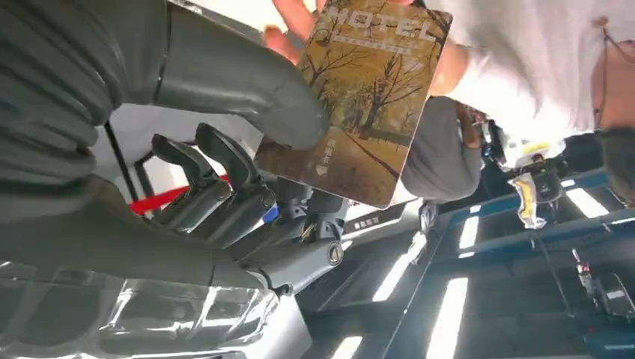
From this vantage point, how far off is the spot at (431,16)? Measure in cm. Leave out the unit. 13.0
